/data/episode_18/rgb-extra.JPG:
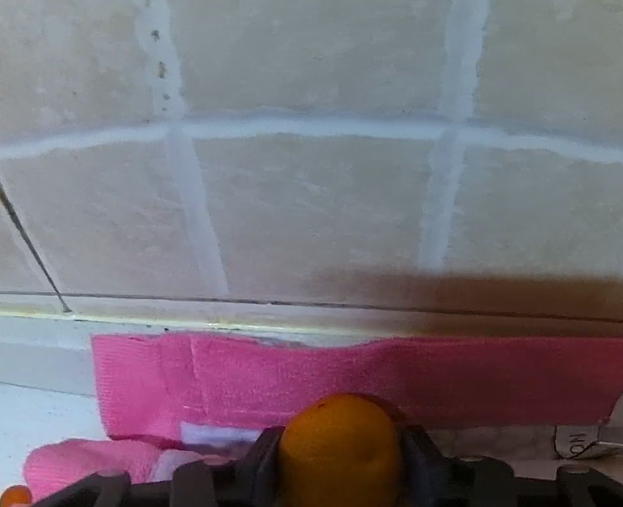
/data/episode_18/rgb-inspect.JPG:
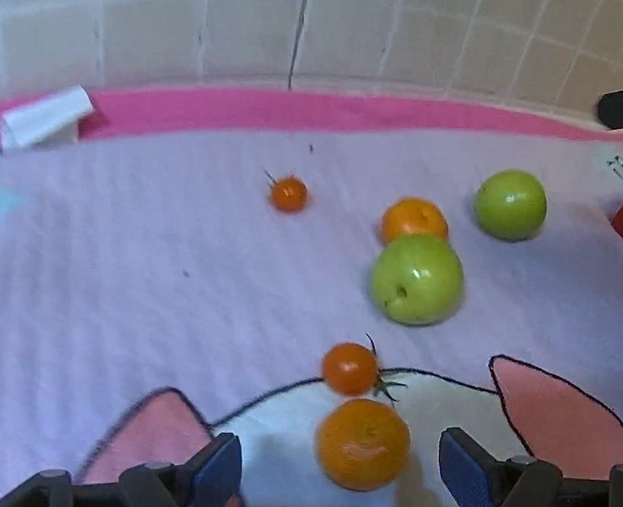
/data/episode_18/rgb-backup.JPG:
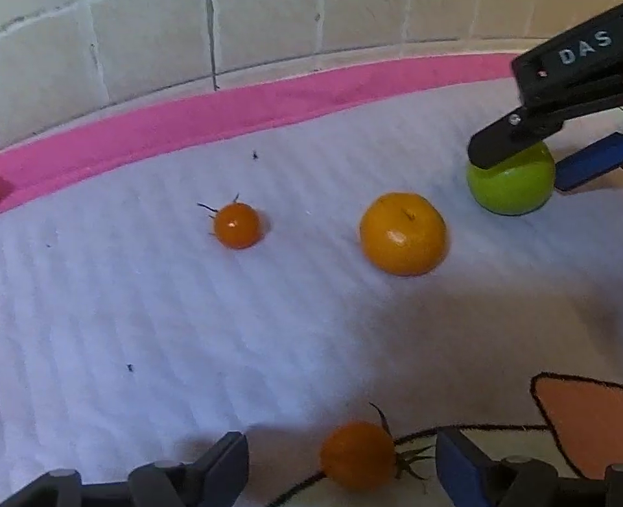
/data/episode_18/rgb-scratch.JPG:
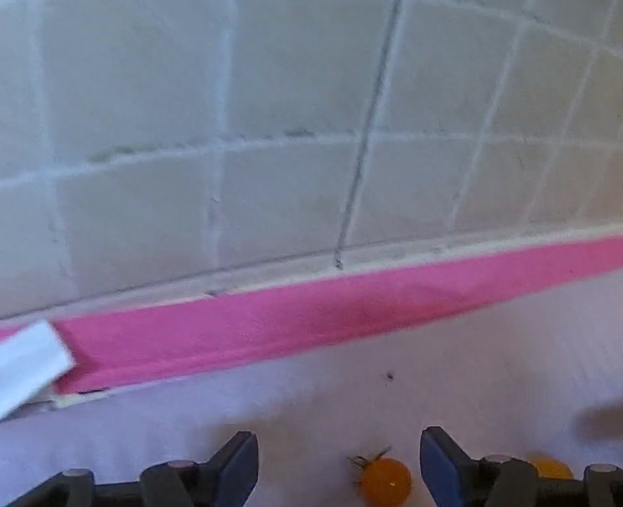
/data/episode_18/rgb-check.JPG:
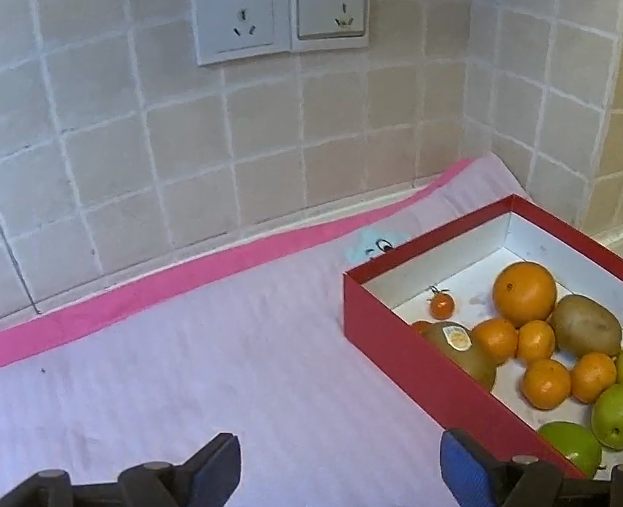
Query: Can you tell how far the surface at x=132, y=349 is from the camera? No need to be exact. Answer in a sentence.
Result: The image puts the surface at x=132, y=349 at a depth of 16 in.
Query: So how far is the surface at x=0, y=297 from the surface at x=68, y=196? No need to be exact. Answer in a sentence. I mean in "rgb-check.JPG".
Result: The surface at x=0, y=297 and the surface at x=68, y=196 are 5 in apart.
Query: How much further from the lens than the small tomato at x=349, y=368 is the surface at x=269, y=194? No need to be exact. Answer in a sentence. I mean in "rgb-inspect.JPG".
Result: Compared with the small tomato at x=349, y=368, the surface at x=269, y=194 is farther from the lens by 4 in.
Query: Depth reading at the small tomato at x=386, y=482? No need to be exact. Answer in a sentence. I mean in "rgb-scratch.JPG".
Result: Along the camera's viewing axis, the small tomato at x=386, y=482 is 7 in out.
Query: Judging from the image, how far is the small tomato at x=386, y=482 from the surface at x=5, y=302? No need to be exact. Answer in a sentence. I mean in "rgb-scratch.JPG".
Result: The distance separating the small tomato at x=386, y=482 and the surface at x=5, y=302 is roughly 8 in.
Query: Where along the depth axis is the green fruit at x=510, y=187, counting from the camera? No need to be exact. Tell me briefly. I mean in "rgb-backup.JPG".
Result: The depth of the green fruit at x=510, y=187 is 9 in.
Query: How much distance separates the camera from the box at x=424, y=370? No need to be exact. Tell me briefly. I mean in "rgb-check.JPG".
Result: The box at x=424, y=370 sits 13 in from the camera.
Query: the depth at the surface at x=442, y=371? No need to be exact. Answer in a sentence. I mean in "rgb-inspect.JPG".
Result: The distance from the camera to the surface at x=442, y=371 is 9 in.
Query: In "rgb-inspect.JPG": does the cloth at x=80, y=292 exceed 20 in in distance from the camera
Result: no
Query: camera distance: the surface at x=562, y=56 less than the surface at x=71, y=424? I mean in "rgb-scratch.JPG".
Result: no
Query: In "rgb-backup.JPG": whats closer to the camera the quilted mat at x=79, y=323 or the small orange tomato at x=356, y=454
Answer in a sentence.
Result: Looking at the quilted mat at x=79, y=323 and the small orange tomato at x=356, y=454, what sits nearer the lens is the small orange tomato.
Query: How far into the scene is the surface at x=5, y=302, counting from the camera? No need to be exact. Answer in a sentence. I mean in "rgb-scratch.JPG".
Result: The z-distance from the camera to the surface at x=5, y=302 is 8 in.
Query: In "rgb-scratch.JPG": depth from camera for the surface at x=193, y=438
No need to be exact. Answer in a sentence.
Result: The camera sees the surface at x=193, y=438 at a depth of 7 in.
